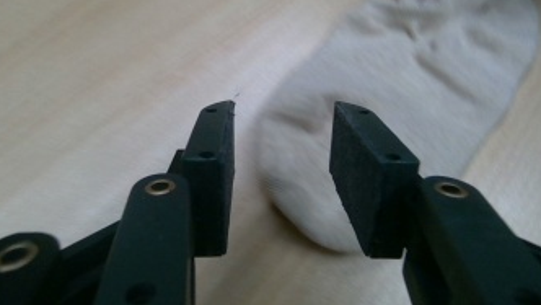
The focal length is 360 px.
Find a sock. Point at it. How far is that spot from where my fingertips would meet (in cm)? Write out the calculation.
Where the fingertips would meet: at (279, 134), depth ≈ 11.4 cm
Sock: at (426, 57), depth ≈ 16.2 cm
Forward = object depth - fingertip depth = 16.2 - 11.4 = 4.8 cm
Right of the fingertips ≈ 7.1 cm
Down from the fingertips ≈ -3.2 cm
Distance = sqrt(forward^2 + right^2 + down^2) = sqrt(4.8^2 + 7.1^2 + (-3.2)^2) = 9.1 cm
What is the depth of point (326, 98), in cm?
15.6
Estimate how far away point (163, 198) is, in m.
0.066
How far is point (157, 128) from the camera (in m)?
0.149
